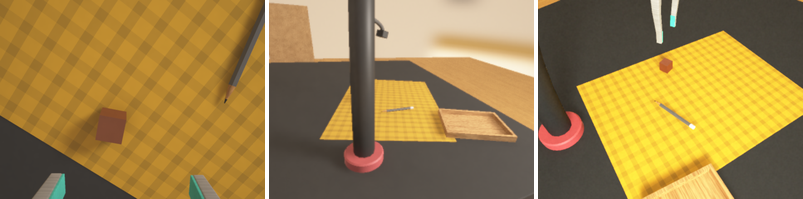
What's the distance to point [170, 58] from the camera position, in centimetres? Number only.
23.3
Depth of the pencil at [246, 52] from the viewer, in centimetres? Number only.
22.5
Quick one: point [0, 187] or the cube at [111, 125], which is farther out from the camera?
point [0, 187]
